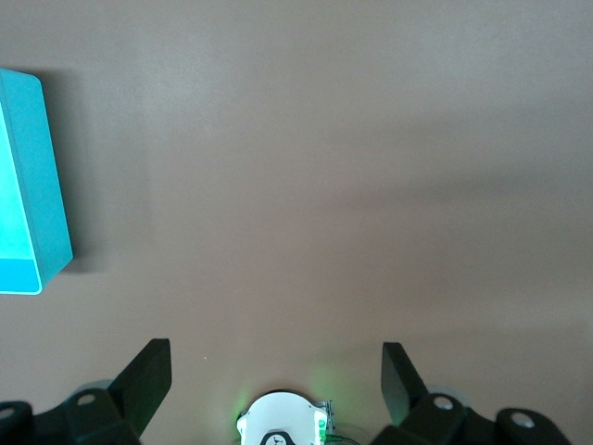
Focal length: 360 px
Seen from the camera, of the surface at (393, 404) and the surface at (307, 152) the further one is the surface at (307, 152).
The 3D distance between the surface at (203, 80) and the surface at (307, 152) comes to 7.5 in.
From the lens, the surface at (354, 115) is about 21.9 in away.
